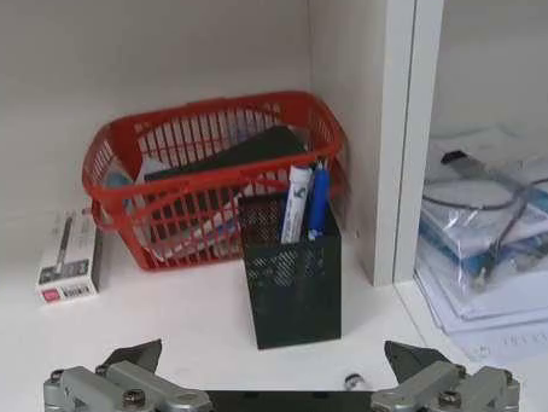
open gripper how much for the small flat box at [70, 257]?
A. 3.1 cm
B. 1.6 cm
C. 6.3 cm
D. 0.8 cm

C

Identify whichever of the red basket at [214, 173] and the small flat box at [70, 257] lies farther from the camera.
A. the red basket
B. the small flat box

B

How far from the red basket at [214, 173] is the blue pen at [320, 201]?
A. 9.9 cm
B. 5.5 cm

A

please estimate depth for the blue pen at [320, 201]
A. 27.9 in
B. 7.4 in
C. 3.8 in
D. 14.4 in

D

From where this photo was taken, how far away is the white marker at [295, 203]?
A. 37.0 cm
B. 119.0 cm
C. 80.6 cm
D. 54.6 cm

A

